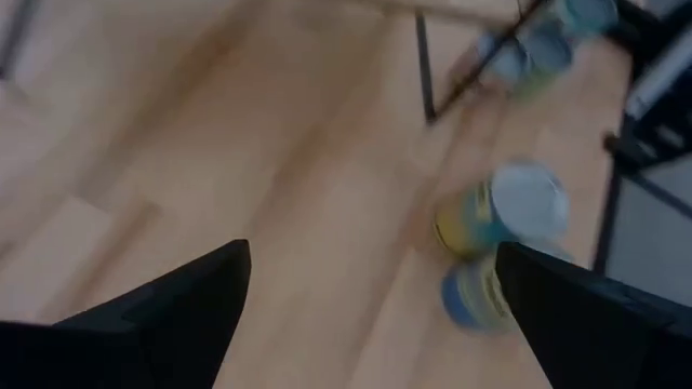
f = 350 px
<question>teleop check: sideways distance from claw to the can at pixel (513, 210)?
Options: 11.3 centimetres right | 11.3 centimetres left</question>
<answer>11.3 centimetres right</answer>
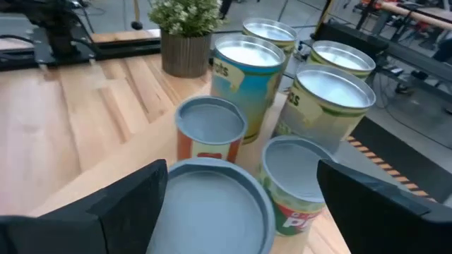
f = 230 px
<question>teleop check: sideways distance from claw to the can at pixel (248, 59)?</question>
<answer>1.2 centimetres right</answer>
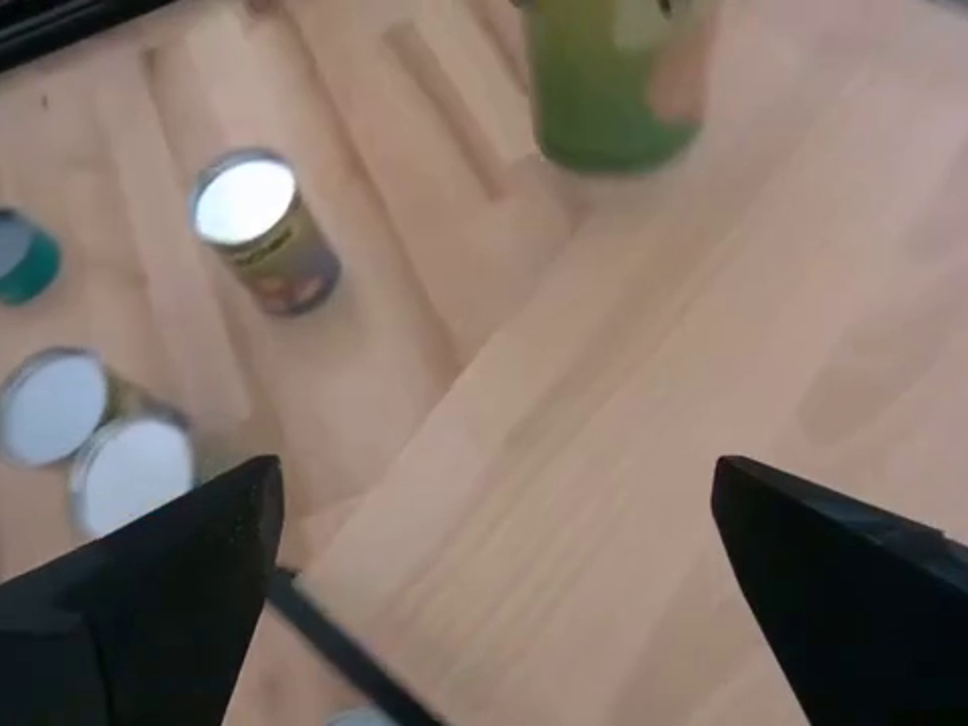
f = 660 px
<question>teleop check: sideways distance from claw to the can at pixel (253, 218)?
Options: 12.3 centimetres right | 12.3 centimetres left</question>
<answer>12.3 centimetres left</answer>
